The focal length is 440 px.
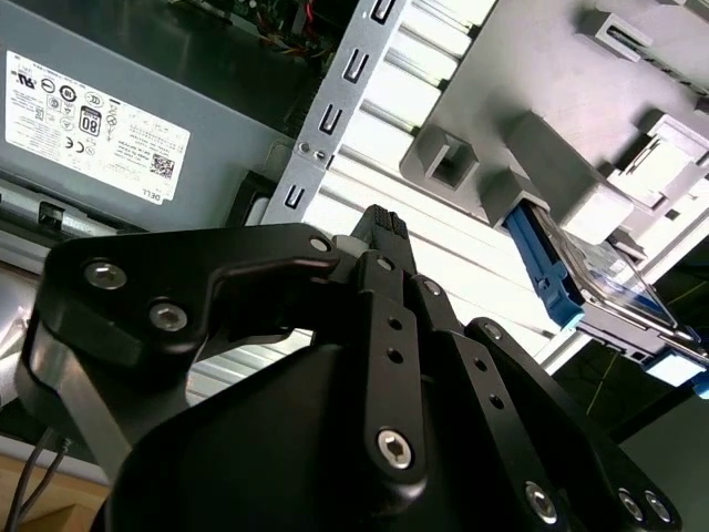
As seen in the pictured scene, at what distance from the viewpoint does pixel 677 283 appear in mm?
1377

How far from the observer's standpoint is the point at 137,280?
7.5 cm

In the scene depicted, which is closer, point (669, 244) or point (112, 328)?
point (112, 328)

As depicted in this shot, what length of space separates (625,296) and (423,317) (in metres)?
0.214

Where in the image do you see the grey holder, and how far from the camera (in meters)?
(521, 145), 0.318 meters

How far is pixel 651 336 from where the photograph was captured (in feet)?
0.816

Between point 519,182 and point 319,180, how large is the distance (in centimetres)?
20.2

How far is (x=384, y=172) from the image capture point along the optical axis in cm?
36.6

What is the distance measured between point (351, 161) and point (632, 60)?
0.205 metres

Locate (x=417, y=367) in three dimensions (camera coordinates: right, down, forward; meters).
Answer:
(0.012, 0.020, 0.085)

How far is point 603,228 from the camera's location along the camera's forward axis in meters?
0.223

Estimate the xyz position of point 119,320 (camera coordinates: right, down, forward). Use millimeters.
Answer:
(-36, 9, 67)

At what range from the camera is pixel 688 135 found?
318 mm

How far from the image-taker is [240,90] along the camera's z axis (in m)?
0.208

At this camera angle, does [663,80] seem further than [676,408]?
No

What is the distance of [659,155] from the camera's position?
12.83 inches

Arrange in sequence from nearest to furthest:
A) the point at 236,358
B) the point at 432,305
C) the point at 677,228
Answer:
the point at 432,305 < the point at 677,228 < the point at 236,358
